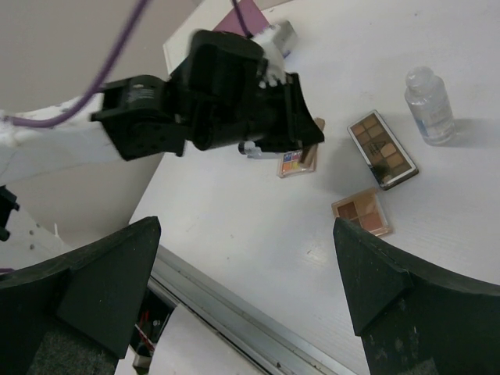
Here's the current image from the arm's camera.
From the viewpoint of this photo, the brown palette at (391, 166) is 0.420 metres away.
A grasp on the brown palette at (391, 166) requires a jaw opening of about 0.049 metres.
